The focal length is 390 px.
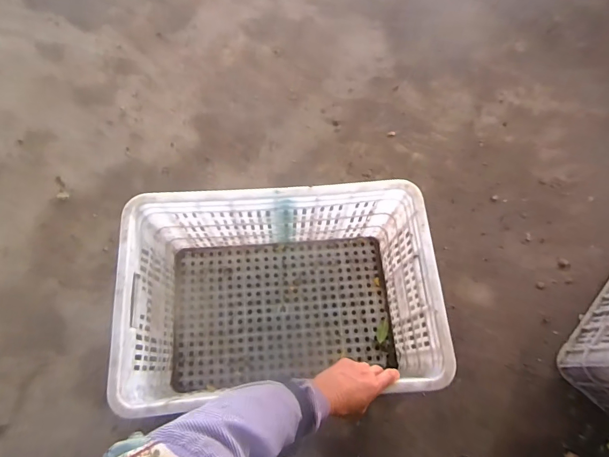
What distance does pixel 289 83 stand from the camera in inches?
43.37

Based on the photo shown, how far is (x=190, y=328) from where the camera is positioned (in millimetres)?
853

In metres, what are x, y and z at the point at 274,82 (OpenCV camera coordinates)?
(-0.086, -0.414, 1.098)

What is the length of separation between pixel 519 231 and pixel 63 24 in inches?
55.29

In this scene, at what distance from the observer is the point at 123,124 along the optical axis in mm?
1022

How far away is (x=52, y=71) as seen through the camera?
1105mm

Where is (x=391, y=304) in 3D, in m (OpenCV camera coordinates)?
(0.197, 0.171, 0.878)

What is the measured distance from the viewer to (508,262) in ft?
3.138

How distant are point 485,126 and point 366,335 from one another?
2.198 ft

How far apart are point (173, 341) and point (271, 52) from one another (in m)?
0.835

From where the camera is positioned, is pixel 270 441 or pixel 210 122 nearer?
pixel 270 441

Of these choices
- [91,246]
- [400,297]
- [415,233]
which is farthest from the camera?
[91,246]

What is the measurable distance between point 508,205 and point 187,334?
84.7cm

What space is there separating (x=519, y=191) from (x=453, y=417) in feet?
1.916

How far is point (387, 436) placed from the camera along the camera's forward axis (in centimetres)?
79.9

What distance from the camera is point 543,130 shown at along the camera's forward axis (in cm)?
108.2

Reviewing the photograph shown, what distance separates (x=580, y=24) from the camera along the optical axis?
1337 millimetres

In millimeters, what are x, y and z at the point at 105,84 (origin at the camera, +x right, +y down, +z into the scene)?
(-551, -397, 1073)

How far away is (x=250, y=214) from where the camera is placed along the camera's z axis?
29.43 inches

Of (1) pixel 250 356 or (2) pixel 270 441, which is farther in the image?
(1) pixel 250 356

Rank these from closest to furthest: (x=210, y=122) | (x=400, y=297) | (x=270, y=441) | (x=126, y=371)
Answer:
(x=270, y=441)
(x=126, y=371)
(x=400, y=297)
(x=210, y=122)

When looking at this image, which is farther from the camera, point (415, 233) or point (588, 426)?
point (588, 426)

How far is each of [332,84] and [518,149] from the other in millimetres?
548
